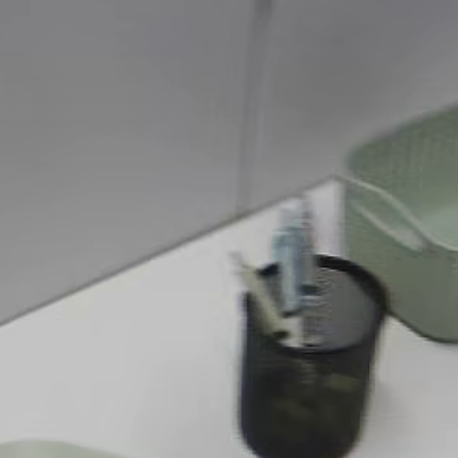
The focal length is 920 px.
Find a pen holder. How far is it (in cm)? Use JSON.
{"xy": [304, 396], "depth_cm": 50.3}
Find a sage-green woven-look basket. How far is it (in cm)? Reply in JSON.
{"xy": [428, 189], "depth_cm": 71.2}
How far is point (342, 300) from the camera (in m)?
0.539
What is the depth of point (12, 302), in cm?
64.9
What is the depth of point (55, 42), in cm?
54.7
